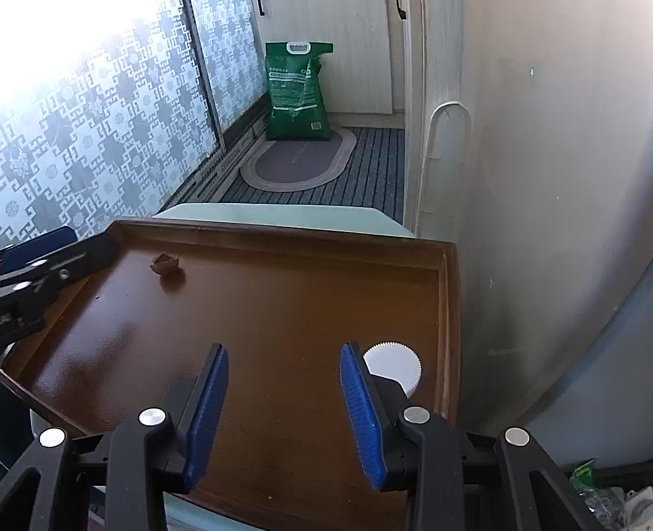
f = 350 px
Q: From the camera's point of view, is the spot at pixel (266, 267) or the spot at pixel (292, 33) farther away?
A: Looking at the spot at pixel (292, 33) and the spot at pixel (266, 267), the one further back is the spot at pixel (292, 33).
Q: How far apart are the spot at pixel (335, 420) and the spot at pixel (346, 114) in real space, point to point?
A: Straight-line distance, the spot at pixel (335, 420) to the spot at pixel (346, 114): 143.2 cm.
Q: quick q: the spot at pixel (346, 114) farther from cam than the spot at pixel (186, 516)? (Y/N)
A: Y
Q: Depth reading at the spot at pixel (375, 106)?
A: From the lens, the spot at pixel (375, 106) is about 133.6 cm away.
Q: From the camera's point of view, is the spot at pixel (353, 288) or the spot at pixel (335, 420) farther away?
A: Checking the spot at pixel (335, 420) against the spot at pixel (353, 288), the farther from the camera turns out to be the spot at pixel (353, 288).
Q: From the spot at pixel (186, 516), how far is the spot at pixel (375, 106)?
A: The actual distance between the spot at pixel (186, 516) and the spot at pixel (375, 106) is close to 147.0 cm.
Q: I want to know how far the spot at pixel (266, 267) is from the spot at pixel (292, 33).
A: The spot at pixel (292, 33) lies at a distance from the spot at pixel (266, 267) of about 131.2 cm.
